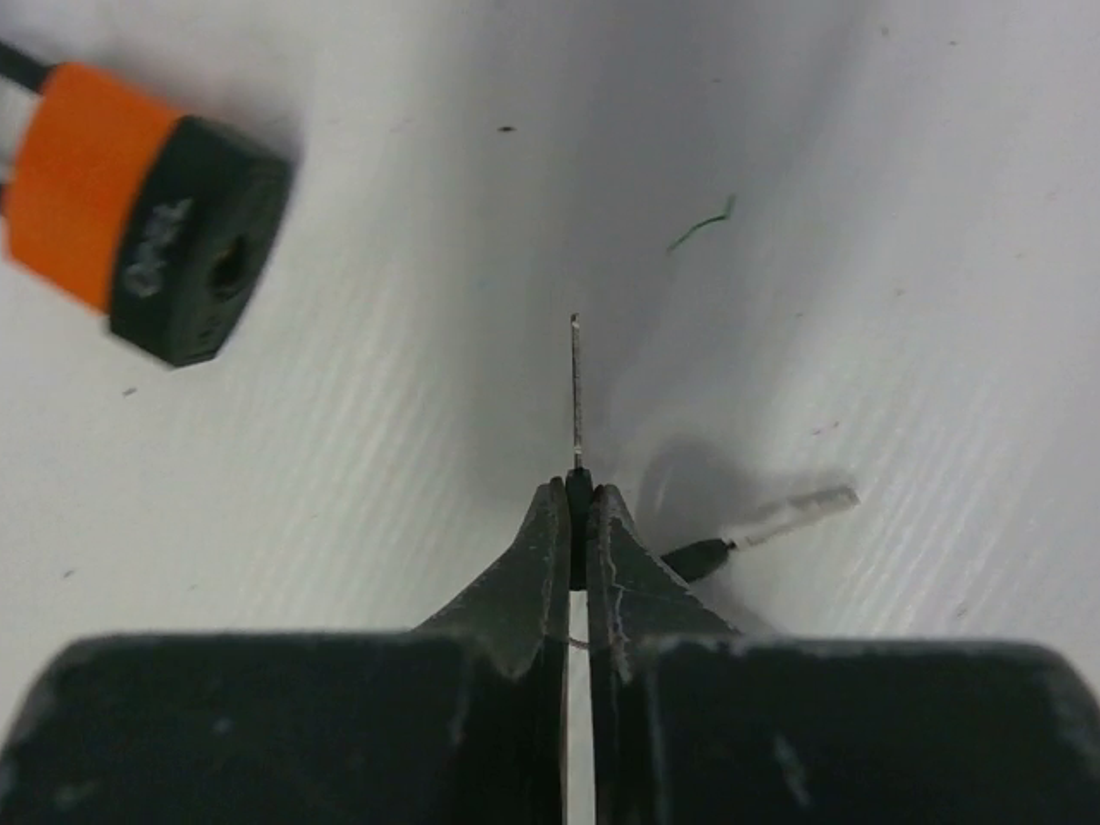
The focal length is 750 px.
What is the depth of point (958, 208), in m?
0.15
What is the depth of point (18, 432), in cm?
17.1
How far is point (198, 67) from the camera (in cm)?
14.8
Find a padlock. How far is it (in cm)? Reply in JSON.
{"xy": [140, 198], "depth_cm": 13.3}
